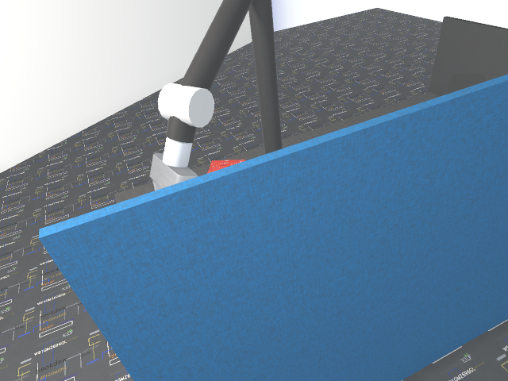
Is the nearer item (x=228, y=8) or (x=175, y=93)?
(x=175, y=93)

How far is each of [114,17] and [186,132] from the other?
342.9 centimetres

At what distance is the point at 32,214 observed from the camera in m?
2.543

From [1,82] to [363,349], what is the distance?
10.668 ft

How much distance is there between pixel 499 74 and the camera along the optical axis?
5.190ft

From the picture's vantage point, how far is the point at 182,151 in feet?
2.395

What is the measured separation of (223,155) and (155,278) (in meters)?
2.352

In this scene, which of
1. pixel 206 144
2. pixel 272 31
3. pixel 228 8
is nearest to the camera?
pixel 228 8

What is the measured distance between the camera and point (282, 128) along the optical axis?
3.163 meters

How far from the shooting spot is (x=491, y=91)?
2.254 feet

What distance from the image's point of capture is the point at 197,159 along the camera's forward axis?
290.4 cm

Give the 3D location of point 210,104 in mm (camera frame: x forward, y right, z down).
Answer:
(719, -87, -173)

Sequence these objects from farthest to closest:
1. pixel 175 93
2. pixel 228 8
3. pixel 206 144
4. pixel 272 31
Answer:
pixel 206 144 → pixel 272 31 → pixel 228 8 → pixel 175 93

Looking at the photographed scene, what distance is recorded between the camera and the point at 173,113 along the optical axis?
700mm

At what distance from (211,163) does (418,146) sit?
3.404 feet

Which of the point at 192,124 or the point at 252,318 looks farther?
the point at 252,318

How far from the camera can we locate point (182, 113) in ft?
2.246

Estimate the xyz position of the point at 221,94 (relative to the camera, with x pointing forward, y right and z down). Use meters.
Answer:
(3.917, -0.360, -1.054)

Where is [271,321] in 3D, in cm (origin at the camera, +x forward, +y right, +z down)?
(80.2, 3.8, 29.4)

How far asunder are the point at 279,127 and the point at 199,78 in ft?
1.357

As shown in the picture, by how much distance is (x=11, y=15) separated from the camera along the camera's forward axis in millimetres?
2805

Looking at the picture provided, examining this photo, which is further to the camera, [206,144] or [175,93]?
[206,144]

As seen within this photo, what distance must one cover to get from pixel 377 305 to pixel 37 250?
211.4 cm
